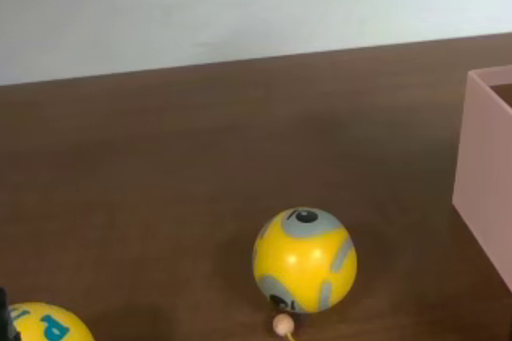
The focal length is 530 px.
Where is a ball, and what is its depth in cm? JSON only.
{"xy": [304, 252], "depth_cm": 27.0}
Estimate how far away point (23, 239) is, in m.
0.377
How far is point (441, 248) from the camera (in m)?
0.334
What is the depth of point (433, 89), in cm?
51.8
